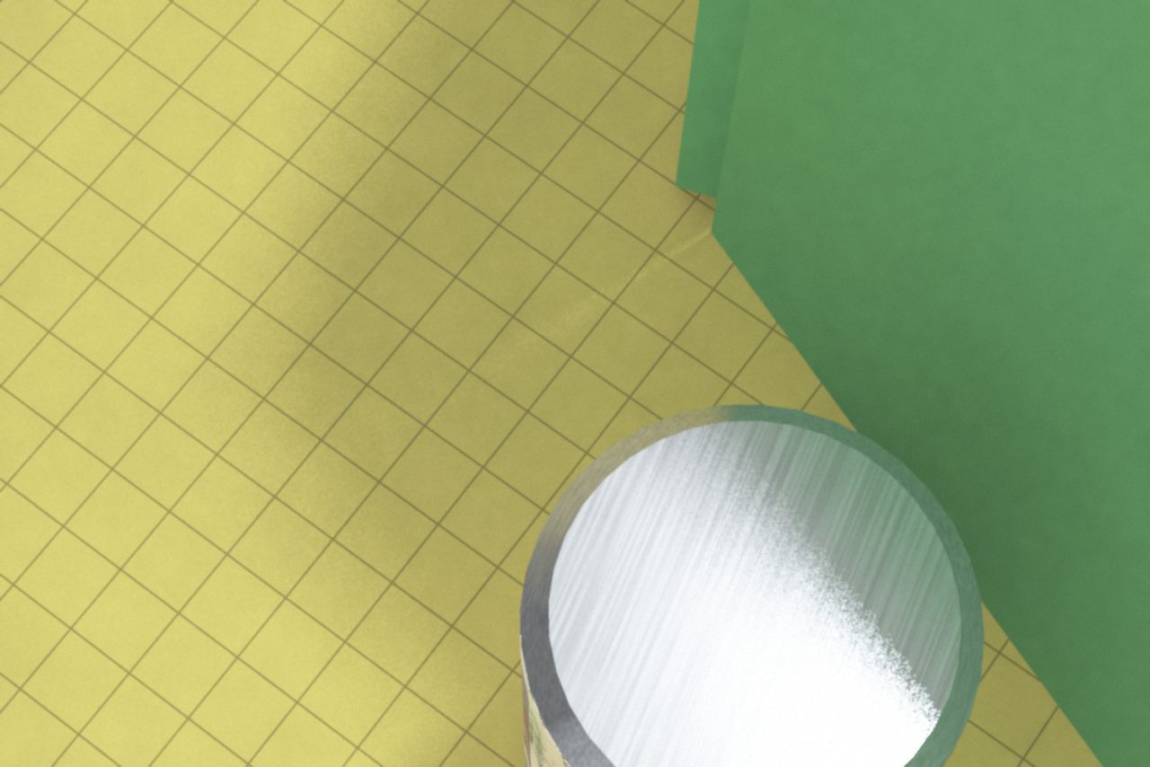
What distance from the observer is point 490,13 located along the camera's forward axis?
0.477 meters

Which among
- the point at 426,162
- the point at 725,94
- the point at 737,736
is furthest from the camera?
the point at 426,162

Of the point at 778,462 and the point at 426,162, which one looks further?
the point at 426,162

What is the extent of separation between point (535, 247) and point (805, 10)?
12.0 cm

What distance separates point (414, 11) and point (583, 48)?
0.038m

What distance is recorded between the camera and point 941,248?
13.96 inches

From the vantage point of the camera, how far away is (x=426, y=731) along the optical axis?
421 mm

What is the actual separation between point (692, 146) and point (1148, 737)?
0.478 feet

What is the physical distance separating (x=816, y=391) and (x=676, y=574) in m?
0.147

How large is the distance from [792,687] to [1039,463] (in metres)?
0.086

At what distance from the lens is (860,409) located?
1.426ft

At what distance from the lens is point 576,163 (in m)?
0.465

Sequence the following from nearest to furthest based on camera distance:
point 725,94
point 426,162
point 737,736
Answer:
point 737,736 < point 725,94 < point 426,162

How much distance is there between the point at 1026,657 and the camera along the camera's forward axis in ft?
1.398

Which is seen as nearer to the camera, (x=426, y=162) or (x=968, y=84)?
(x=968, y=84)

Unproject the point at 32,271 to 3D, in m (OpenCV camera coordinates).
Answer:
(-0.113, -0.023, 0.454)

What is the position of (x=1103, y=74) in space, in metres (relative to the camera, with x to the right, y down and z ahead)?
(0.068, -0.040, 0.278)

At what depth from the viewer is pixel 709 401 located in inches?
17.56

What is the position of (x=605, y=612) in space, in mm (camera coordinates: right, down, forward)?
(4, 32, 305)

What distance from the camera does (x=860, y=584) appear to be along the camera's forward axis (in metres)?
0.307

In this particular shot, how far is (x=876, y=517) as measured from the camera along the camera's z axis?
0.310m
